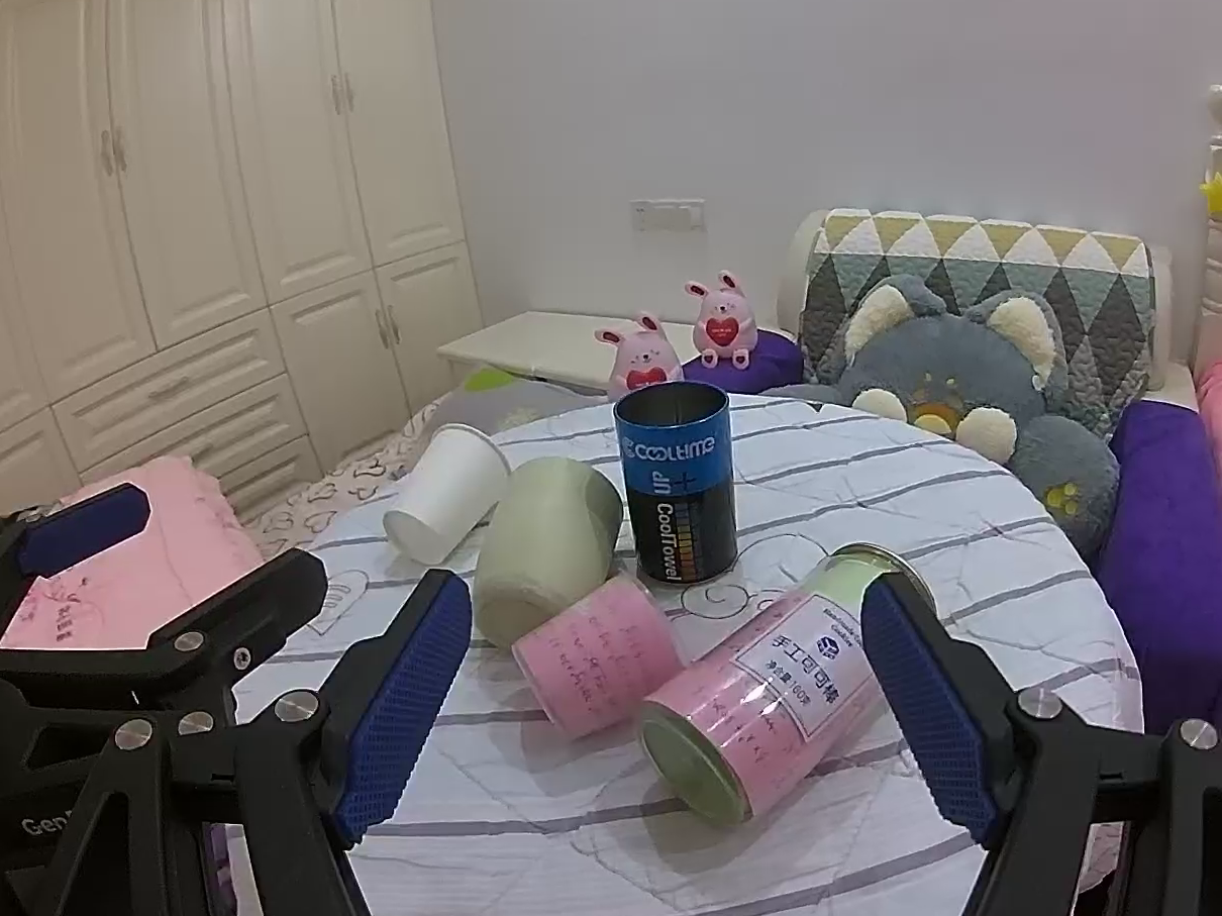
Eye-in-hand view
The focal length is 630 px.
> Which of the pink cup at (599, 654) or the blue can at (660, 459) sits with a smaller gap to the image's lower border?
the pink cup
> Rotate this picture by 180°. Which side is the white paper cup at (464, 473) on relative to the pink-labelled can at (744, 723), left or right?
right
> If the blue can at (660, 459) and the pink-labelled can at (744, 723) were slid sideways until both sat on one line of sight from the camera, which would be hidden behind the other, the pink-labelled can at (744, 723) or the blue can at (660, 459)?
the blue can
